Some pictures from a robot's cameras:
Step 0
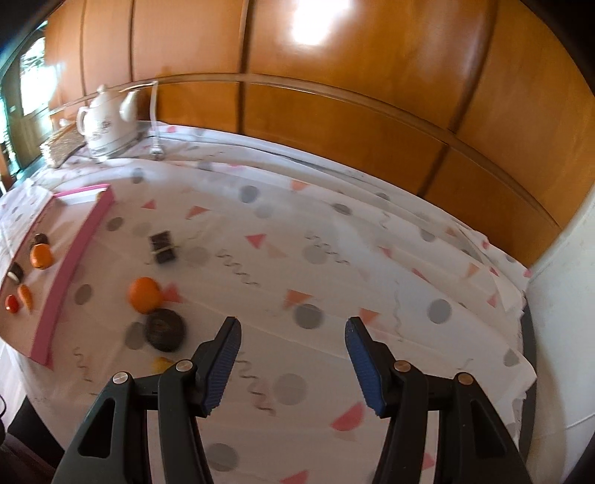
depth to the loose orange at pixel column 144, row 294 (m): 0.19
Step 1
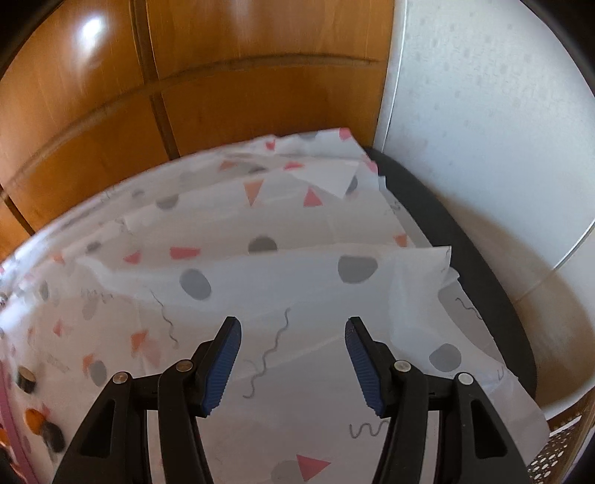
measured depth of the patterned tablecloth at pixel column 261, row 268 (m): 0.18
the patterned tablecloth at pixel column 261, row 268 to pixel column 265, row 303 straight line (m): 0.03
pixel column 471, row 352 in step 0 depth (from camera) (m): 0.20
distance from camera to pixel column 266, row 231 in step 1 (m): 0.25
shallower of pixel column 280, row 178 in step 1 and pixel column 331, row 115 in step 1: pixel column 280, row 178 in step 1
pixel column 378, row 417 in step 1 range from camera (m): 0.15
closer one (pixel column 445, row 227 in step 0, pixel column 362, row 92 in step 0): pixel column 362, row 92 in step 0
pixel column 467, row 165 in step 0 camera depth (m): 0.29
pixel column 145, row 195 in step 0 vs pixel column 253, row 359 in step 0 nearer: pixel column 253, row 359 in step 0
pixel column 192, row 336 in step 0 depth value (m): 0.20
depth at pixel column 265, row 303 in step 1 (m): 0.18
